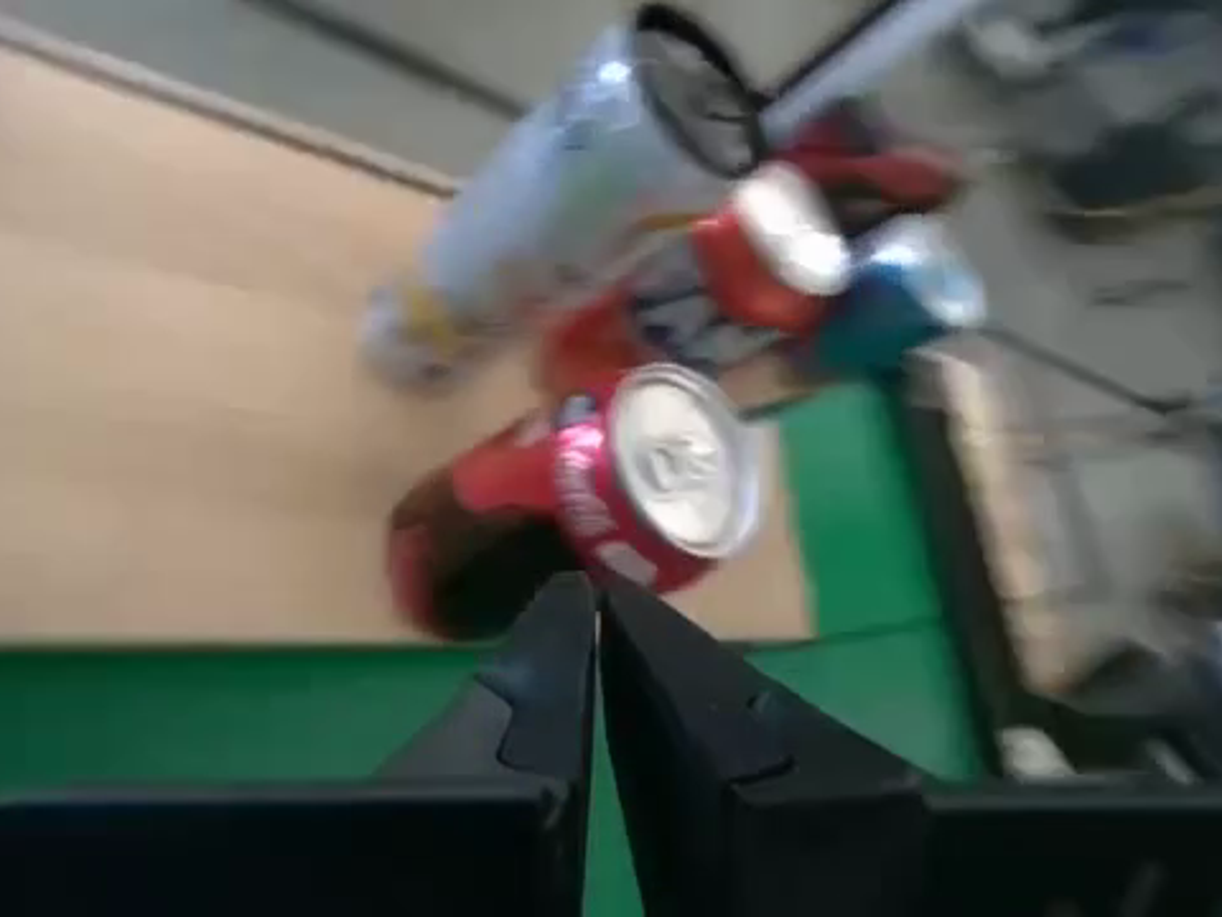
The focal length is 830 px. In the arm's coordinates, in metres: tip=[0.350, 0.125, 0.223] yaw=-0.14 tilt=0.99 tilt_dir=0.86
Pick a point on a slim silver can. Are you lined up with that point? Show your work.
Slim silver can: at (625, 154)
Spot straight below the gripper: (125, 750)
Gap right in the picture: about 0.043 m
Gap up in the picture: about 0.130 m
Picture right, in the arm's axes = (cos(yaw), sin(yaw)) = (cos(-0.14), sin(-0.14)) = (0.990, -0.140)
Picture up, in the arm's axes = (-sin(yaw), cos(yaw)) = (0.140, 0.990)
Move = gap right * picture right + gap up * picture up = 0.043 * (0.990, -0.140) + 0.130 * (0.140, 0.990) = (0.061, 0.123) m
New position = tip + move = (0.350, 0.125) + (0.061, 0.123) = (0.411, 0.248) m
Length of the move = sqrt(0.061^2 + 0.123^2) = 0.137 m
Lined up (within 0.02 m)? 0.137 >= 0.02, so no
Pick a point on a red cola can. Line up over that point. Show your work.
Red cola can: at (612, 485)
Spot straight below the gripper: (125, 750)
Gap right in the picture: about 0.061 m
Gap up in the picture: about 0.053 m
Picture right, in the arm's axes = (cos(yaw), sin(yaw)) = (cos(-0.14), sin(-0.14)) = (0.990, -0.140)
Picture up, in the arm's axes = (-sin(yaw), cos(yaw)) = (0.140, 0.990)
Move = gap right * picture right + gap up * picture up = 0.061 * (0.990, -0.140) + 0.053 * (0.140, 0.990) = (0.068, 0.044) m
New position = tip + move = (0.350, 0.125) + (0.068, 0.044) = (0.418, 0.169) m
Length of the move = sqrt(0.068^2 + 0.044^2) = 0.081 m
Lined up before moving (within 0.02 m)? 0.081 >= 0.02, so no
